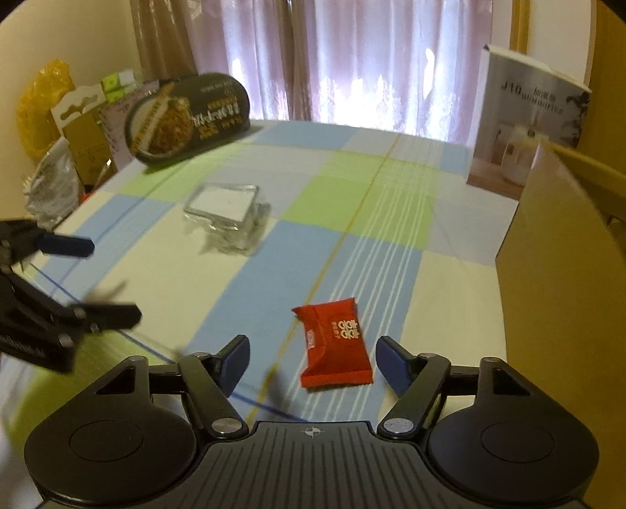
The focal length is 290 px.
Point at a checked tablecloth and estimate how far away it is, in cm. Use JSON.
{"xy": [187, 281], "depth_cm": 24.9}
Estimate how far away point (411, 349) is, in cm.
19.4
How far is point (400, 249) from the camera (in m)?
0.26
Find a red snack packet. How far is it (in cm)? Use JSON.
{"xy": [335, 345], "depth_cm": 18.2}
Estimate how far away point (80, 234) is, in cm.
31.4
